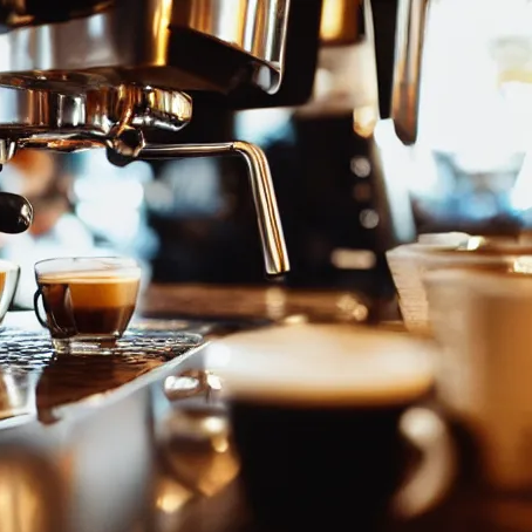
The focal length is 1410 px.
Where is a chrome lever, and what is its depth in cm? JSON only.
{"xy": [254, 184], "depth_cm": 85.6}
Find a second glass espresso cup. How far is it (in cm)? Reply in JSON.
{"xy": [87, 301], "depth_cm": 81.7}
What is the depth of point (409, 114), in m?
0.888
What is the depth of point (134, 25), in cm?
69.2
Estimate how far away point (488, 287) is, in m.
0.638
